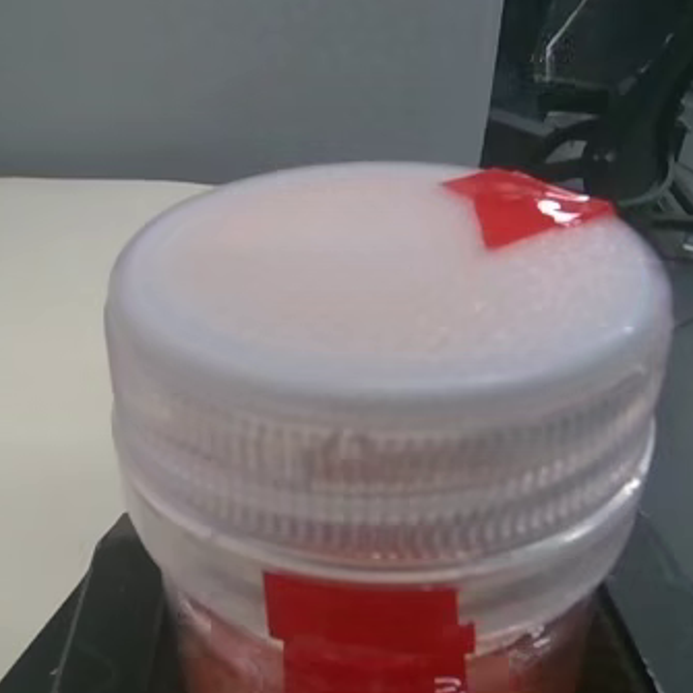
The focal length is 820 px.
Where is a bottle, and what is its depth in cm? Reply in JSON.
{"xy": [363, 596], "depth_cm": 5.4}
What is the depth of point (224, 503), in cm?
5.4
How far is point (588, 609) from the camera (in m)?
0.062
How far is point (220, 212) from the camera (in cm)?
6.6
